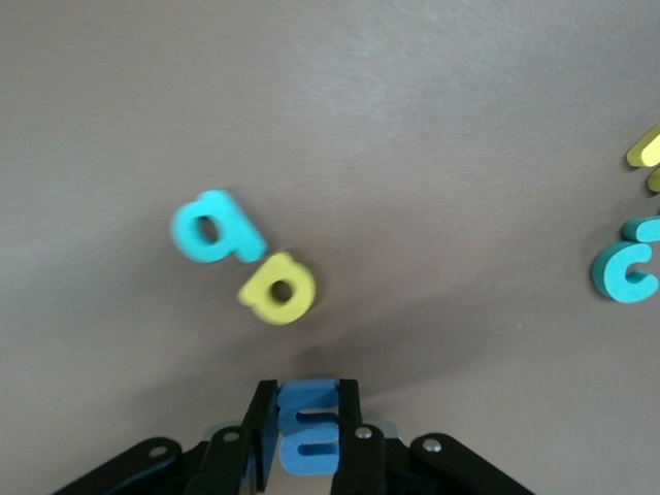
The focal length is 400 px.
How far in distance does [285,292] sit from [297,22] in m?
0.102

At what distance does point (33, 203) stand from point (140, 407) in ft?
0.311

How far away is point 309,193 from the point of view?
0.157m

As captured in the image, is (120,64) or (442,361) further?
(442,361)

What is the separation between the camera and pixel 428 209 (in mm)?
160

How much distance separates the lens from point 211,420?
0.176 m

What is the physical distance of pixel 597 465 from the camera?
189 millimetres

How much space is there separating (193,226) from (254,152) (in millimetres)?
36

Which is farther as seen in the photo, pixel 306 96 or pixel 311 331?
pixel 311 331

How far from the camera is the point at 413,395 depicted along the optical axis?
177 mm

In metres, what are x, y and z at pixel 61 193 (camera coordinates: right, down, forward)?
(-0.105, -0.023, 0.153)

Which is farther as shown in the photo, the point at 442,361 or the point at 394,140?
the point at 442,361

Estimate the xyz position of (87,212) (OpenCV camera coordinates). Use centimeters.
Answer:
(-9.6, -1.5, 15.5)

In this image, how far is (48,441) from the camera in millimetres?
175

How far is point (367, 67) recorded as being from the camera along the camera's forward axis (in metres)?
0.147

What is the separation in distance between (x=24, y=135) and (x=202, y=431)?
0.457ft

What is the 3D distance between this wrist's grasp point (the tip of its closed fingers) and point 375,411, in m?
0.034

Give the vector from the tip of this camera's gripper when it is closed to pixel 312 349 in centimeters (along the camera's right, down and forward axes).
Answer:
(0.2, -2.1, 0.6)

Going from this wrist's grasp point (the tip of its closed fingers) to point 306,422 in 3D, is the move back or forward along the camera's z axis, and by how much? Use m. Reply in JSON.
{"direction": "back", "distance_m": 0.018}

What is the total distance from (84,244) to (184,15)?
95 millimetres

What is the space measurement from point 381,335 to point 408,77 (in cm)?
10.3

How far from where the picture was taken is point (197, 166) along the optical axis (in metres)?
0.153

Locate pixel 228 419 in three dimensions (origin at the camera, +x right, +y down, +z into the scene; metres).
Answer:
(-0.047, 0.074, 0.176)

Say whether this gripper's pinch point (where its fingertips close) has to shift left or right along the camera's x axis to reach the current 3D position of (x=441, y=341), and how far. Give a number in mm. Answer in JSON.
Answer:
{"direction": "right", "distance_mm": 57}

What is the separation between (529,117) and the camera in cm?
15.3
